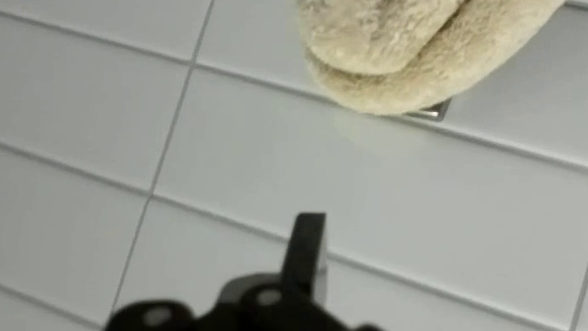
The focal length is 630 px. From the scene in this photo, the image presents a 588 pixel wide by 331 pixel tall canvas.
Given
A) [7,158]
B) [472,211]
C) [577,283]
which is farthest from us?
[7,158]

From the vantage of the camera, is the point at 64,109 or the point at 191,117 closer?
the point at 191,117

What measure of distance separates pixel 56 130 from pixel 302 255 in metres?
0.283

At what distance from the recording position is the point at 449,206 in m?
0.294

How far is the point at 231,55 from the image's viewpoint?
344 millimetres

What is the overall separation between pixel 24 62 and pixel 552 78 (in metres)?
0.298

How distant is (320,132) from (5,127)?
7.57 inches

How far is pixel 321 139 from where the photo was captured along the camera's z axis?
1.053 feet

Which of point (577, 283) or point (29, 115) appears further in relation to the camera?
point (29, 115)

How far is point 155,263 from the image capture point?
1.141 feet

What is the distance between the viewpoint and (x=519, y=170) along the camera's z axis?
0.931ft

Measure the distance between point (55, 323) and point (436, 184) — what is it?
22.4 centimetres

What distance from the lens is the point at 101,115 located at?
37.0 cm

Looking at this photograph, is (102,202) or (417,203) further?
(102,202)

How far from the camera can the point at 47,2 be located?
1.281ft

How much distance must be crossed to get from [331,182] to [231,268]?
2.72 inches

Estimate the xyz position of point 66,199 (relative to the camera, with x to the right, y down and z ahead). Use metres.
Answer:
(-0.126, 0.019, 0.372)

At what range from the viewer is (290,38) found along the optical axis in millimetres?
333

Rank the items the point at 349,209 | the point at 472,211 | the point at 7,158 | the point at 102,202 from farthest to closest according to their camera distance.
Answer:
the point at 7,158 > the point at 102,202 > the point at 349,209 > the point at 472,211

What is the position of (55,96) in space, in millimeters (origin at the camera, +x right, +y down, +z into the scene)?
(-134, -39, 382)

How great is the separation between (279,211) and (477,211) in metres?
0.101

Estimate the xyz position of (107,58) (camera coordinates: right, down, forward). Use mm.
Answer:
(-103, -60, 372)

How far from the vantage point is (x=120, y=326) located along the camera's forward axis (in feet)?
0.354
